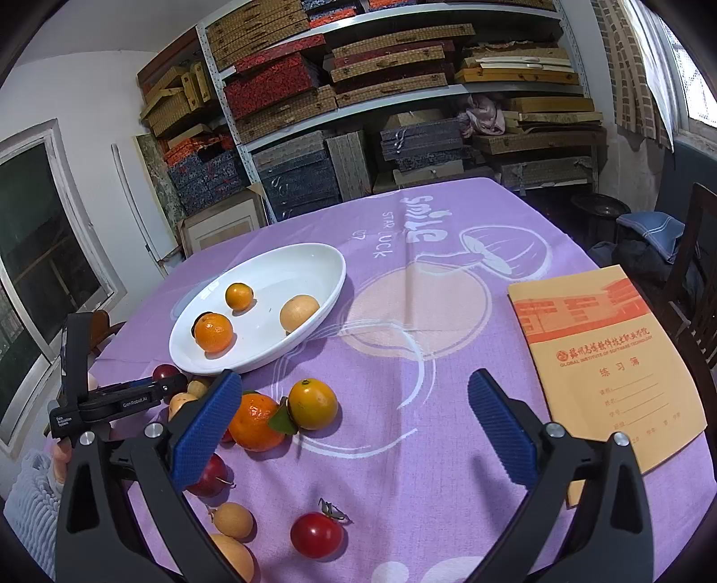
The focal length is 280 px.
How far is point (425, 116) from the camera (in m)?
1.14
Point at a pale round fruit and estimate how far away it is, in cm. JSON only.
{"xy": [299, 313], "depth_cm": 26.9}
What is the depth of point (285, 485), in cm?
15.6
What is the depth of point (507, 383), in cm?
17.5
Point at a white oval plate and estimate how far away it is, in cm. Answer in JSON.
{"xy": [314, 265], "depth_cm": 38.9}
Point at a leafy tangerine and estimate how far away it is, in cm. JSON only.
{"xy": [258, 422], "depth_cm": 17.0}
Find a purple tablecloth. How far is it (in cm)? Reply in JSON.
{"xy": [426, 314], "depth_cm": 26.3}
